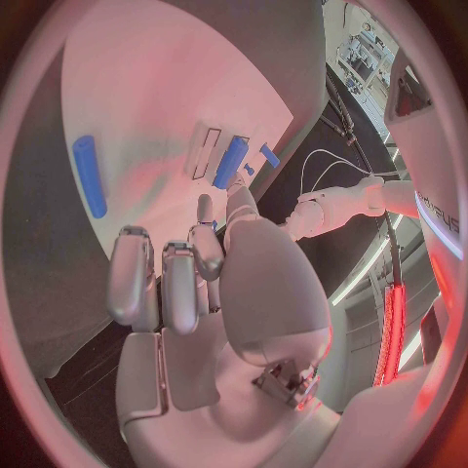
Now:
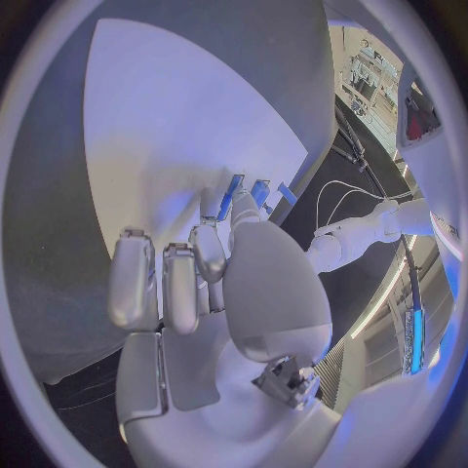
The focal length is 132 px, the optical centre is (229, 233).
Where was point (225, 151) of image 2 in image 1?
[201, 106]
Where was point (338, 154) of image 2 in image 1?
[327, 125]
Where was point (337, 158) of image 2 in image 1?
[326, 129]
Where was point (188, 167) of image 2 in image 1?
[163, 122]
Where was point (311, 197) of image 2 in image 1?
[296, 164]
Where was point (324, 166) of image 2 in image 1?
[311, 134]
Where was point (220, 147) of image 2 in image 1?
[196, 102]
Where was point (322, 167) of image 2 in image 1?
[309, 135]
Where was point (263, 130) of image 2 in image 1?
[243, 87]
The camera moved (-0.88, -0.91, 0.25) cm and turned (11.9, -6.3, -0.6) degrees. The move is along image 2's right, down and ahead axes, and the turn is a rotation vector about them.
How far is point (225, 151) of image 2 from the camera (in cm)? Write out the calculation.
In image 1: (201, 106)
Lens distortion: too large to triangulate
Depth by eye ≈ 11.2 cm
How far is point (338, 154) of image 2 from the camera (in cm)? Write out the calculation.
In image 1: (327, 125)
Lens distortion: too large to triangulate
Depth by eye ≈ 51.2 cm
